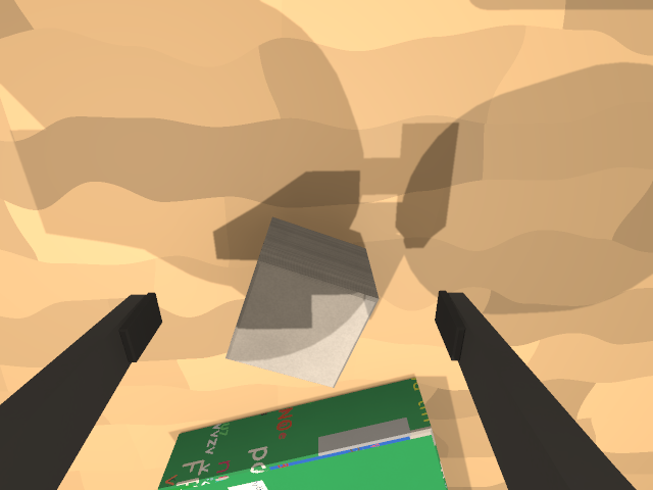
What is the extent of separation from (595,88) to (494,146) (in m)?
0.037

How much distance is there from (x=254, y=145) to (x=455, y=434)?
0.176m

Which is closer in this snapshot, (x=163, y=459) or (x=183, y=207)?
(x=183, y=207)

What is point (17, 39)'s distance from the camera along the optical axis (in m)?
0.121

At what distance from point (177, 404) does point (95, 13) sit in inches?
6.54

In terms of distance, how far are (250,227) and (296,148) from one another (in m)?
0.036

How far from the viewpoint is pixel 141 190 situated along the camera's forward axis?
142mm

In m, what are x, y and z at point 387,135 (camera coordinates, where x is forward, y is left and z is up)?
(0.135, -0.022, 0.039)

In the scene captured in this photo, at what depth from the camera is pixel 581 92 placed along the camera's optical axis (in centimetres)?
13.0

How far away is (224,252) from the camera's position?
0.153 meters

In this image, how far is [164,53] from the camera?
0.123m

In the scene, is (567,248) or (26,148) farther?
(567,248)

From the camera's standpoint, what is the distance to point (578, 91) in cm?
13.0

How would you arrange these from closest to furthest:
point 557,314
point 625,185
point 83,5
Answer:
point 83,5, point 625,185, point 557,314

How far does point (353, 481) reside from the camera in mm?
167

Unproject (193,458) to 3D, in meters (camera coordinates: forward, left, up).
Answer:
(0.177, 0.062, -0.100)

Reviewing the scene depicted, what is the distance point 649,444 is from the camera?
0.672 feet
